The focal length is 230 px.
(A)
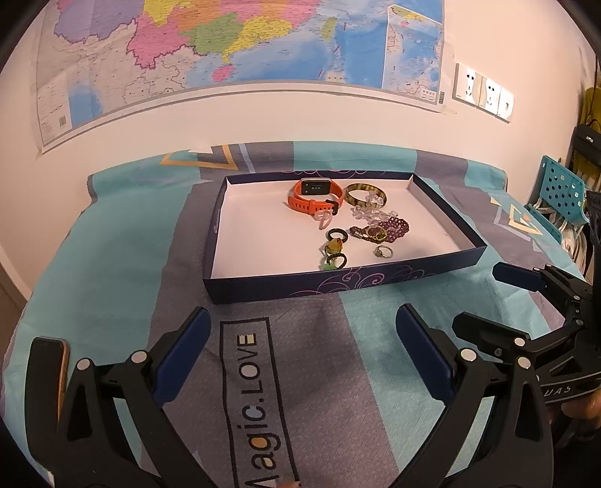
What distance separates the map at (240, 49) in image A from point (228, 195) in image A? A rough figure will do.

25 centimetres

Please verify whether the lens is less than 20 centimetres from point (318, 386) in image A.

yes

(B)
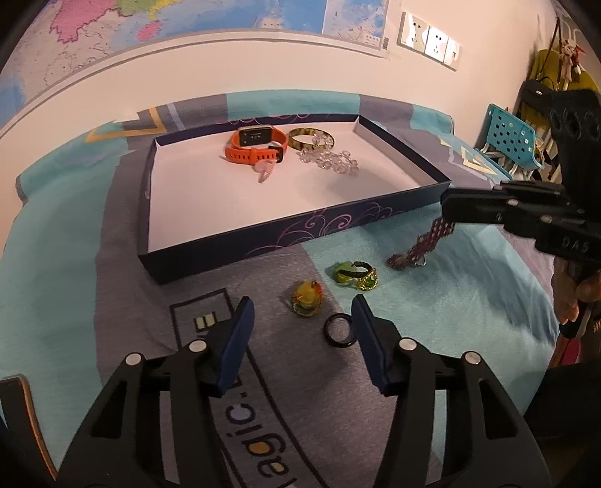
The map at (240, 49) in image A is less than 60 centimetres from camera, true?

yes

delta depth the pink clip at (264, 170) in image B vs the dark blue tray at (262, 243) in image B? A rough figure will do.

7 centimetres

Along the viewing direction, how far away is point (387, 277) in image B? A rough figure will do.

16 centimetres

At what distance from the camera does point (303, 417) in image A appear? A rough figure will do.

12 centimetres

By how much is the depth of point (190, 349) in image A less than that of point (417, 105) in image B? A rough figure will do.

37 centimetres

